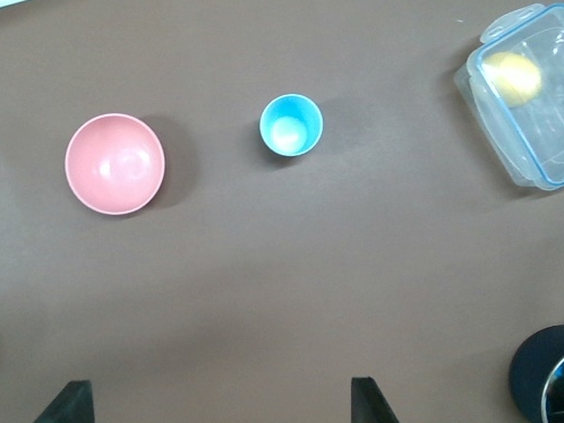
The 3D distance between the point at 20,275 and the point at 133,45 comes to 37.9 centimeters.
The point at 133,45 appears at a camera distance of 62.6 centimeters.
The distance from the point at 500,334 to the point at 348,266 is 23.9 centimeters.
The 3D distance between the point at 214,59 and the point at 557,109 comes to 47.8 centimeters.
